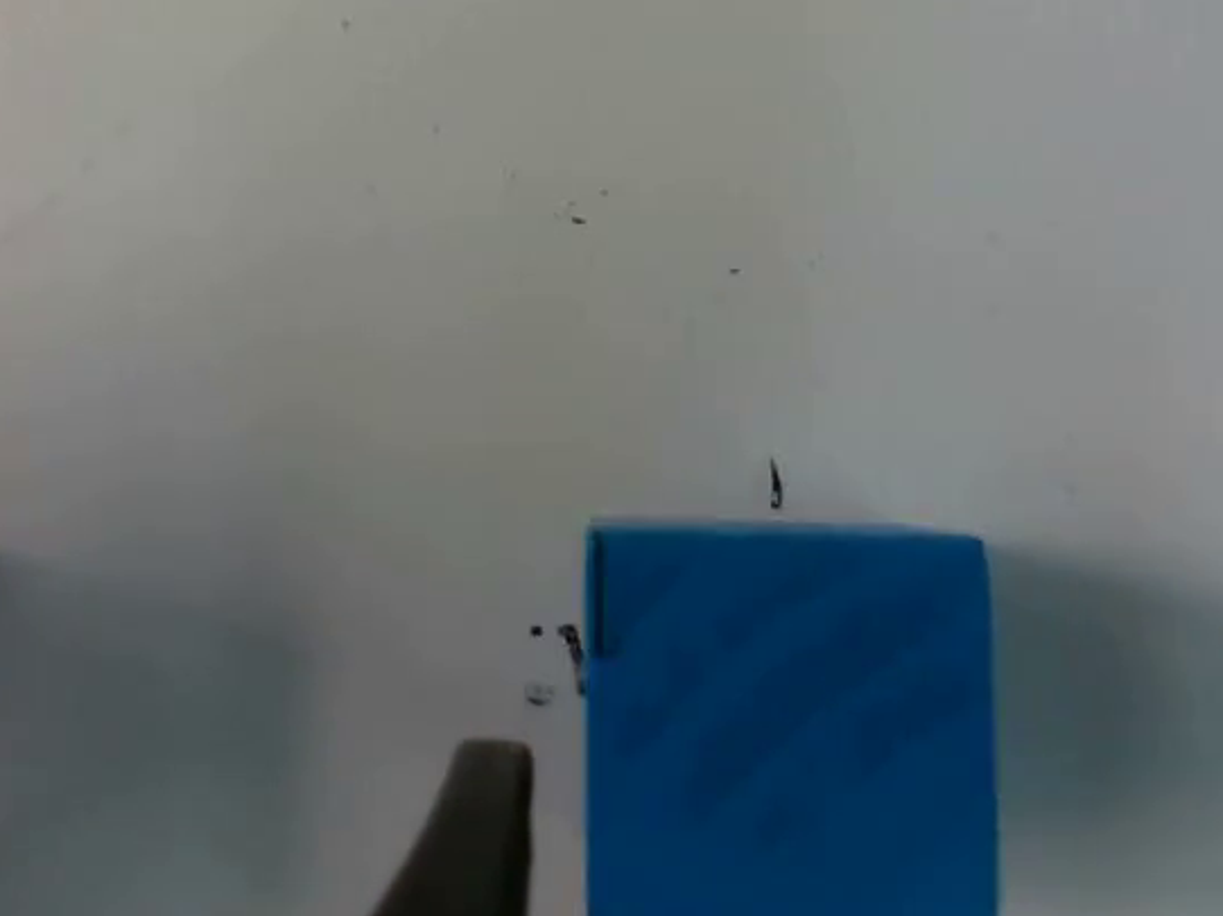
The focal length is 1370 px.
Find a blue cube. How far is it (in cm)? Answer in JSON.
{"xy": [787, 736], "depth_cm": 17.0}
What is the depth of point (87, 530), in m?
0.232
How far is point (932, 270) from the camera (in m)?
0.222
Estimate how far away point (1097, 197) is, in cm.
22.0
